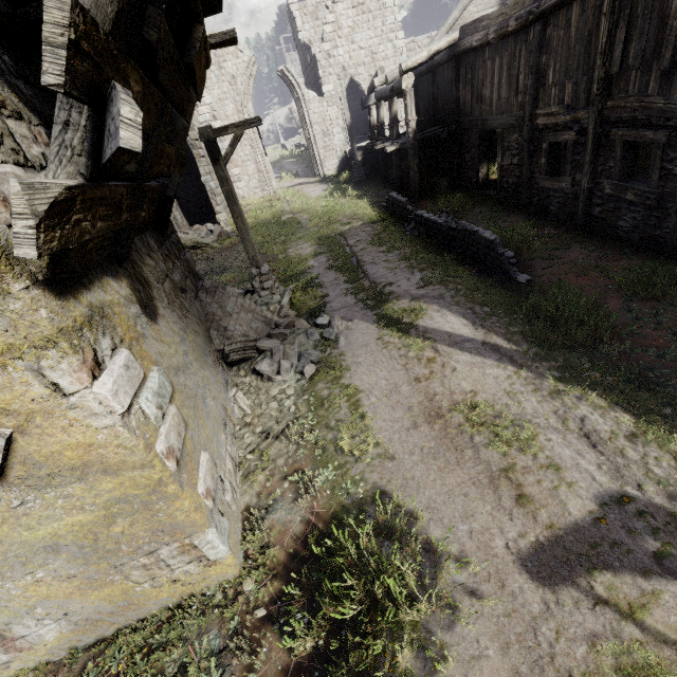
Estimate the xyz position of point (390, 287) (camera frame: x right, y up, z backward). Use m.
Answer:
(1.43, 1.40, -9.24)

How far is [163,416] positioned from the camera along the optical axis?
11.8ft

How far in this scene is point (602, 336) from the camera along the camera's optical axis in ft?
19.8

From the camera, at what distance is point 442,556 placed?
3.73m

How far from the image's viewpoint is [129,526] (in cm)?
345

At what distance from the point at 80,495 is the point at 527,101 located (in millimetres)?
13704

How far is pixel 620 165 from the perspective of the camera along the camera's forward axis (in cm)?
804

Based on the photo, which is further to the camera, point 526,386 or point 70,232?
point 526,386

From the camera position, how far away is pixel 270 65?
61.2m

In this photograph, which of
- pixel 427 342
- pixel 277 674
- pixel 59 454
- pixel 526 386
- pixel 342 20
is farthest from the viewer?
pixel 342 20

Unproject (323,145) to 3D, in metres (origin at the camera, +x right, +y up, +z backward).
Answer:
(-1.09, 13.68, -23.98)

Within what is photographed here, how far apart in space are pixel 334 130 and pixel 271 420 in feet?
77.5

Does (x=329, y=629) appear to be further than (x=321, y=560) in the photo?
No

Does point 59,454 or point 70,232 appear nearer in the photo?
point 70,232

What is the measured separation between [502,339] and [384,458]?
3285 millimetres

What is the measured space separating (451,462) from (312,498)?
2010 mm

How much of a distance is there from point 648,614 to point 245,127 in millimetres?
10413

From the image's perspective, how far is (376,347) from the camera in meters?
7.11

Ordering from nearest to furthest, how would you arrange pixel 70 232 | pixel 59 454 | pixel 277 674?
pixel 70 232 → pixel 59 454 → pixel 277 674

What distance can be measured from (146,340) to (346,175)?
70.7 ft

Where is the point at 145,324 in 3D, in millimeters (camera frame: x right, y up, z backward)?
(-2355, 174, -4129)

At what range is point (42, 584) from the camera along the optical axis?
3459 millimetres

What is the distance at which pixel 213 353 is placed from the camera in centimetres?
677
